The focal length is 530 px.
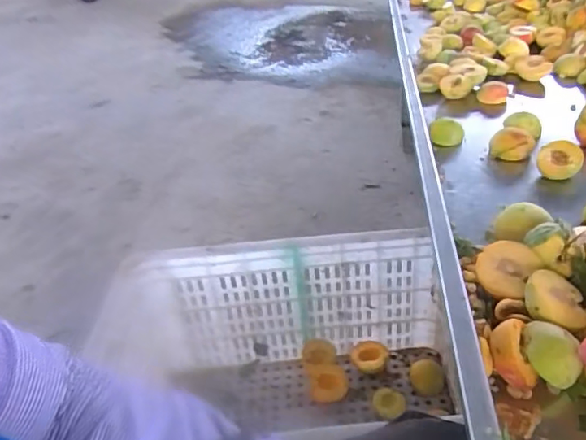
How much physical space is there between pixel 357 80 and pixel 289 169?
758mm

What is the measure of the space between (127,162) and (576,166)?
4.373ft

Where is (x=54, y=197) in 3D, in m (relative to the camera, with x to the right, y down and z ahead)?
(-0.650, -0.065, 1.527)

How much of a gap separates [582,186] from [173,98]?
1.613m

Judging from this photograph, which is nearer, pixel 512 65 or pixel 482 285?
pixel 482 285

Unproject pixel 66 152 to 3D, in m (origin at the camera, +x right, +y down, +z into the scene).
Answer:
(-0.711, -0.216, 1.743)

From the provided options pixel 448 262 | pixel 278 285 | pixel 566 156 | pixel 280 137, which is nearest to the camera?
pixel 448 262

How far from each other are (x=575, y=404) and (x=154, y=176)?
136.1 cm

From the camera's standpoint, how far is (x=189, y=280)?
35.09 inches

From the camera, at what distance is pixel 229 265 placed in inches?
34.20

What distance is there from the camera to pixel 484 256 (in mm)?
538

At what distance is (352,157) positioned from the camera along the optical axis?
160.7 centimetres

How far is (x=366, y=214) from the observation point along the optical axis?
1419mm

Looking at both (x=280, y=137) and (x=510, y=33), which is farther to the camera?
(x=280, y=137)

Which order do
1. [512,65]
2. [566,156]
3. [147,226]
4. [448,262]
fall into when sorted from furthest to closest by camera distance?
1. [147,226]
2. [512,65]
3. [566,156]
4. [448,262]

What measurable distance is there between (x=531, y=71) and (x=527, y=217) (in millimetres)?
536

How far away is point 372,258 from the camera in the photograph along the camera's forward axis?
873 mm

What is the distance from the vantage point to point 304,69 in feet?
7.355

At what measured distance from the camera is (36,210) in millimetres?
1529

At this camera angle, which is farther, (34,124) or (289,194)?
(34,124)

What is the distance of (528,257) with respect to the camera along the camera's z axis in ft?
1.704

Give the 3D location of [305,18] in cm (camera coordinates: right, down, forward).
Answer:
(6.6, -106.1, 273.6)

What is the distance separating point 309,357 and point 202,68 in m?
1.670
